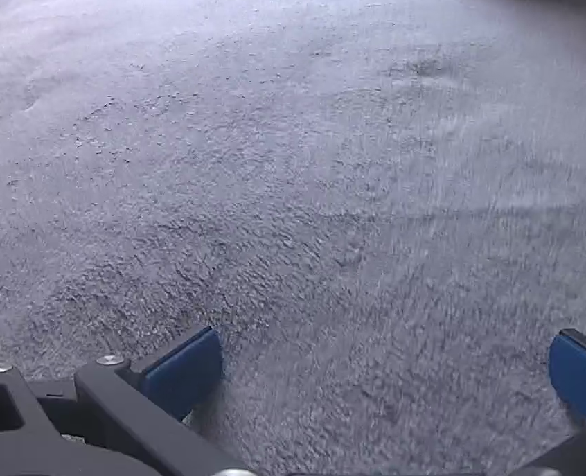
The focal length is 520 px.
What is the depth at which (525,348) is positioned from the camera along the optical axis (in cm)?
14.3

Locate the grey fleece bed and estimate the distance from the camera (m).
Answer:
(321,98), 0.286 m

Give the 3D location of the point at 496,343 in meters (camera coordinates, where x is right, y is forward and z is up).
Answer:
(0.061, 0.146, -0.033)

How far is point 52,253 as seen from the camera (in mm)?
194

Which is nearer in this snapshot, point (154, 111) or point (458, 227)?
point (458, 227)

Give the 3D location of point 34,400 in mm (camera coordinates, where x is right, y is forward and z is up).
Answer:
(-46, 78, -28)

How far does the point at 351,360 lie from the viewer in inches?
5.83

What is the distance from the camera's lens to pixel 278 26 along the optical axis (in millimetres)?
387

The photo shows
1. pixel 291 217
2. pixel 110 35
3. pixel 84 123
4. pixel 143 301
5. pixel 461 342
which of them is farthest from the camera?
pixel 110 35

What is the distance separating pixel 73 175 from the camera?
0.780 feet

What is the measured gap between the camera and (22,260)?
193mm

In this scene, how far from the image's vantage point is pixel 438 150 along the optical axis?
0.770 feet

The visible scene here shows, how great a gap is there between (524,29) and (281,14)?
0.685ft

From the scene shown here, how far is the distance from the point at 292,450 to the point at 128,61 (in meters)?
0.318

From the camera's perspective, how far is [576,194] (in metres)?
0.200

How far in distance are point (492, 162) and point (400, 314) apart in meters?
0.103

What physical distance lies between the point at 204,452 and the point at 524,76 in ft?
1.024
